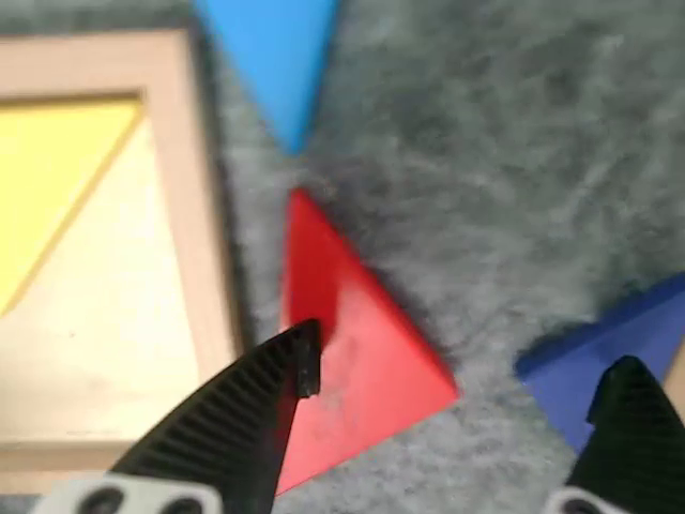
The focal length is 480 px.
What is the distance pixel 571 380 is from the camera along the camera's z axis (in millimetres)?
123

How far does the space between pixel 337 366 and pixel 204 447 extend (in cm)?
4.5

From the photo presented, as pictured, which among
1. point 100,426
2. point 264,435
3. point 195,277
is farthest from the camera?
point 100,426

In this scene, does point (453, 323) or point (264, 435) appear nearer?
point (264, 435)

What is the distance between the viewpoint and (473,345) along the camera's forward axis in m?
0.128

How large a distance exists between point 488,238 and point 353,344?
0.137ft

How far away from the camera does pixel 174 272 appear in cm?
11.9

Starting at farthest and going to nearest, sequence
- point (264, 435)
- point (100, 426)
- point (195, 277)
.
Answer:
point (100, 426)
point (195, 277)
point (264, 435)

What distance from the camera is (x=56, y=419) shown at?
141mm

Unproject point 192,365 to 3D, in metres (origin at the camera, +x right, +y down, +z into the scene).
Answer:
(-0.044, 0.029, 0.131)

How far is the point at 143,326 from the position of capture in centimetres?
12.6

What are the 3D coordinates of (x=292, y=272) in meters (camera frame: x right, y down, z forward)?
(-0.014, 0.004, 0.113)

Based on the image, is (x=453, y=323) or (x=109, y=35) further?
(x=453, y=323)

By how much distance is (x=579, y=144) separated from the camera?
0.104 meters

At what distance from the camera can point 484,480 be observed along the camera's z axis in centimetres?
14.9

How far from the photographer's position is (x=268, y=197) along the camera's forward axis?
4.37 inches

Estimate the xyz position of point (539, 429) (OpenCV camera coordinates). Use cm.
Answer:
(5.4, 5.0, 14.0)

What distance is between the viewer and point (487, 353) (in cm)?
12.9

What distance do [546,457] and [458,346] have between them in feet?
0.162

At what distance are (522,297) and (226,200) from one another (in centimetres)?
7.6

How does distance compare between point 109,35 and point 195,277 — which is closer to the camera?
point 109,35

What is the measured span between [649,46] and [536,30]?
23 millimetres

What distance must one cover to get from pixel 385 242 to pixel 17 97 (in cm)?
8.2
